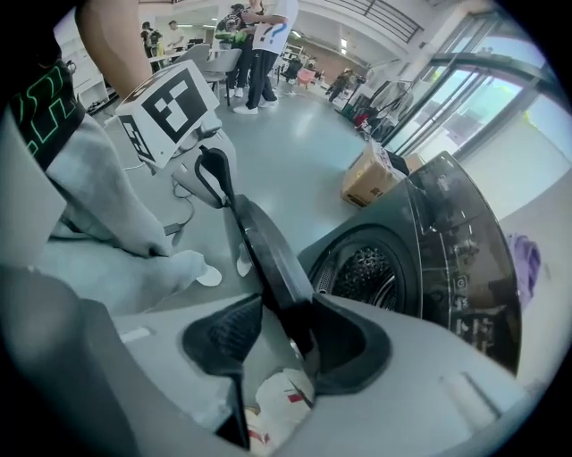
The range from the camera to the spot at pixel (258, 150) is 118 cm.
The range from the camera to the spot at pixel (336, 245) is 51 cm.
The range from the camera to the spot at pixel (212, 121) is 12 cm.
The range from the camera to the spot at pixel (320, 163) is 138 cm.
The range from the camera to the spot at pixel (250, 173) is 104 cm.
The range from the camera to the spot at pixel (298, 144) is 143 cm.
